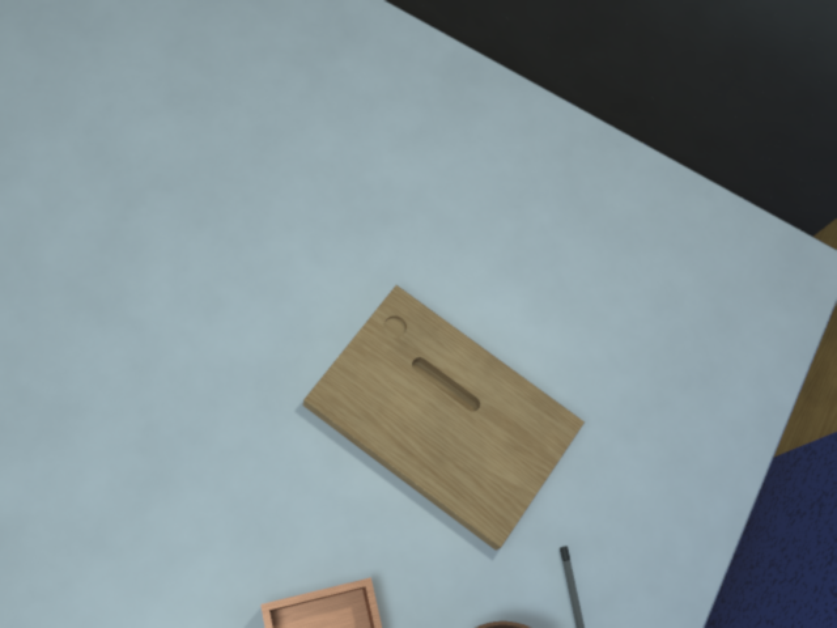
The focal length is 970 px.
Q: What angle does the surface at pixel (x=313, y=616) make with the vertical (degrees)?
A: 90
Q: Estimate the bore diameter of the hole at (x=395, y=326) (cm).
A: 2
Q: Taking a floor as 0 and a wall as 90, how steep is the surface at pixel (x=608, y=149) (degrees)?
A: 0
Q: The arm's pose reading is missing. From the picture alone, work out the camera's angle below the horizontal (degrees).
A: 69
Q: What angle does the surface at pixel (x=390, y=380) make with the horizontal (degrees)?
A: 0
